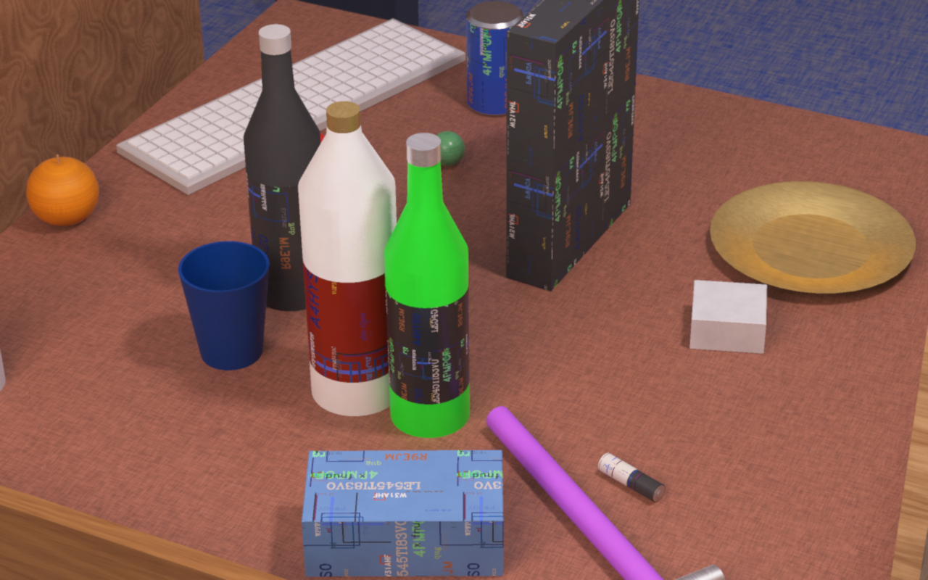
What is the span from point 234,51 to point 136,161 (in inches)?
11.24

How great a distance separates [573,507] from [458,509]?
12.1 centimetres

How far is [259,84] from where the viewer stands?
8.093ft

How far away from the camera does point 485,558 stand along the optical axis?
5.817 ft

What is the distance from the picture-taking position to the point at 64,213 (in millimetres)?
2210

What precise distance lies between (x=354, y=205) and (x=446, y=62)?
0.714 metres

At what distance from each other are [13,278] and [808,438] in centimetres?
84.2

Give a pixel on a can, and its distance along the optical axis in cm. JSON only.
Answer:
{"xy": [489, 55], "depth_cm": 238.2}

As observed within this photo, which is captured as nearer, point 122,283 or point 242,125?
point 122,283

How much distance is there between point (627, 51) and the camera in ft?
7.016

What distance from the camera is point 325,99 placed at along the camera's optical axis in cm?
243.5

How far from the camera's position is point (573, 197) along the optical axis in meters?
2.117

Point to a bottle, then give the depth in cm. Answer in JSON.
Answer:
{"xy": [346, 266], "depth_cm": 187.1}

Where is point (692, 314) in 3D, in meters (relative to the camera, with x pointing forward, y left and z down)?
(2.037, -0.226, 0.024)

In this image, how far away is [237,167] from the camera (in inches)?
91.80

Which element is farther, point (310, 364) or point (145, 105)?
point (145, 105)

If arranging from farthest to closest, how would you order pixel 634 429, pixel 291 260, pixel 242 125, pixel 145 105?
pixel 145 105
pixel 242 125
pixel 291 260
pixel 634 429

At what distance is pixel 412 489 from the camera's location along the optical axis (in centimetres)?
178.2

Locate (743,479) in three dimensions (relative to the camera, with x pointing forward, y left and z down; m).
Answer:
(1.888, -0.256, 0.173)
